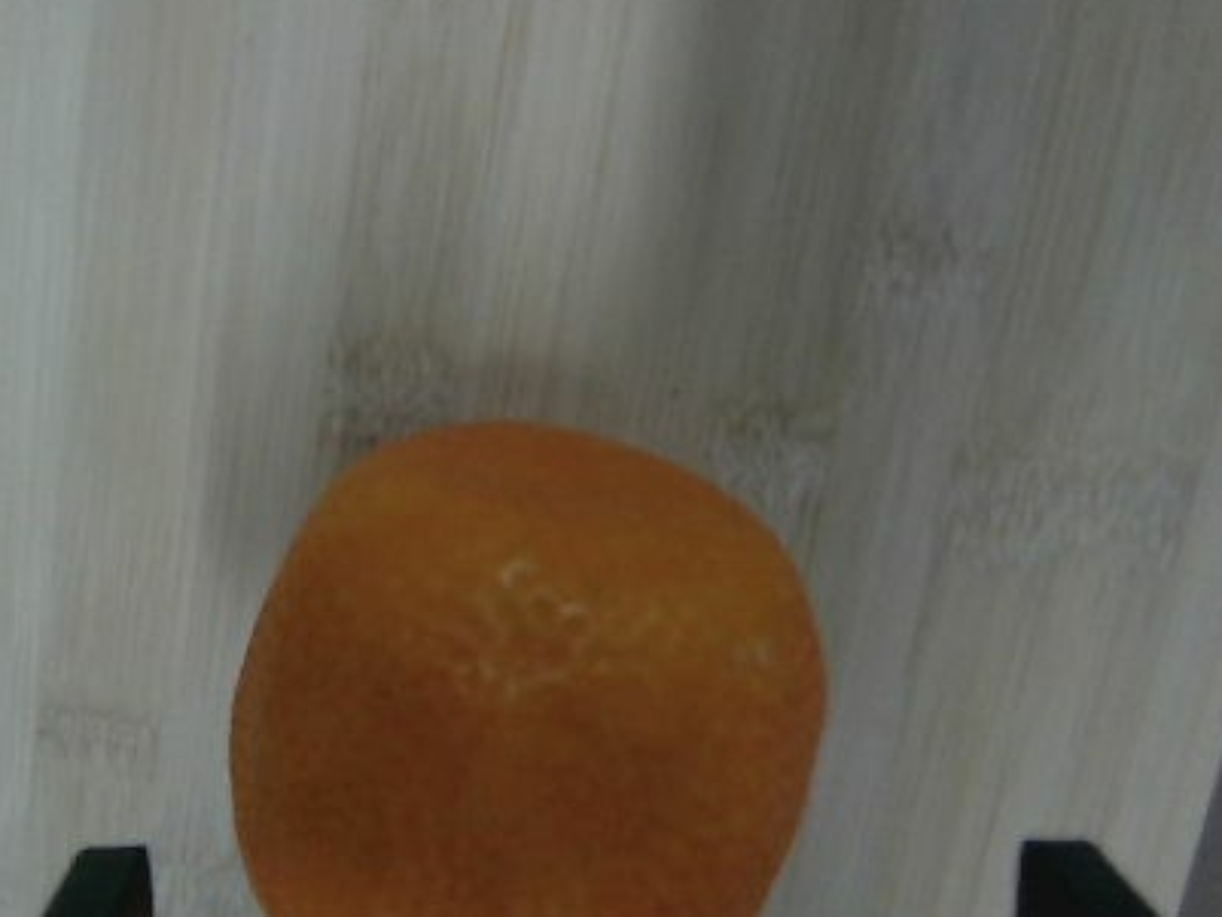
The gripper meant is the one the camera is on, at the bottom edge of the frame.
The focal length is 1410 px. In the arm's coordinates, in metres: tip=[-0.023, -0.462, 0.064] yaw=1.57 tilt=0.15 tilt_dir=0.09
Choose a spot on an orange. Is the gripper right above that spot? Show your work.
Orange: at (531, 732)
Going straight down, the gripper lands at: (571, 879)
Offset right in the picture ≈ -0.005 m
Offset up in the picture ≈ 0.024 m
Picture right, in the arm's axes = (cos(yaw), sin(yaw)) = (cos(1.57), sin(1.57)) = (0.001, 1.000)
Picture up, in the arm's axes = (-sin(yaw), cos(yaw)) = (-1.000, 0.001)
Move = offset right · picture right + offset up · picture up = -0.005 · (0.001, 1.000) + 0.024 · (-1.000, 0.001) = (-0.024, -0.005) m
New position = tip + move = (-0.023, -0.462) + (-0.024, -0.005) = (-0.047, -0.467) m
Length of the move = √((-0.024)² + (-0.005)²) = 0.025 m
Lined up (within 0.02 m)? 0.025 ≥ 0.02, so no
